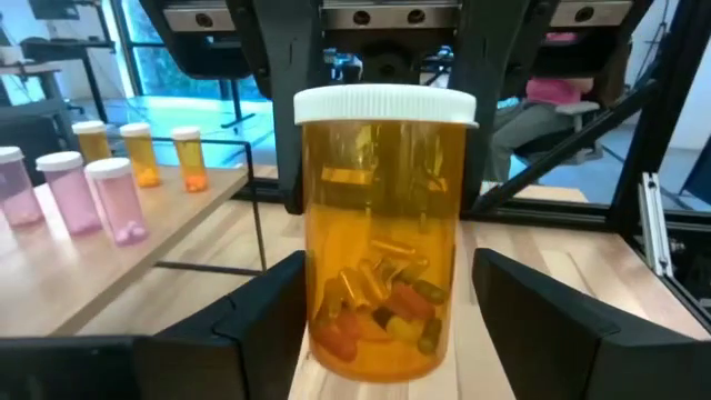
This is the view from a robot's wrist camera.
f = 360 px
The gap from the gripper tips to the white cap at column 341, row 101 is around 0.05 m.
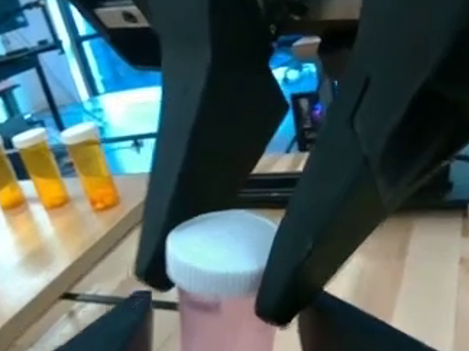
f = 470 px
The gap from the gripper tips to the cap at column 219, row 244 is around 0.02 m.
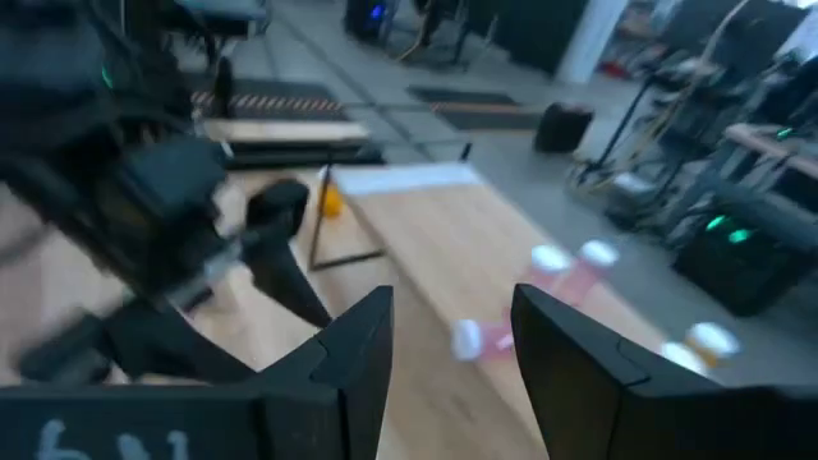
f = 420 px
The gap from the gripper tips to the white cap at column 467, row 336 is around 0.19 m.
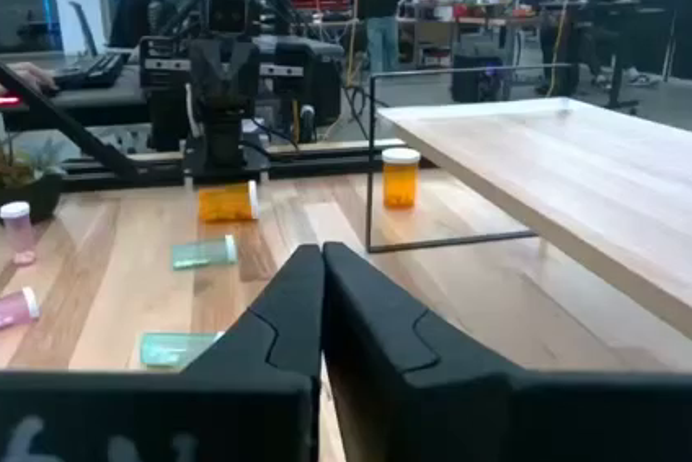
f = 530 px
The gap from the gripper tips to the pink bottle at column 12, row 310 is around 0.40 m.
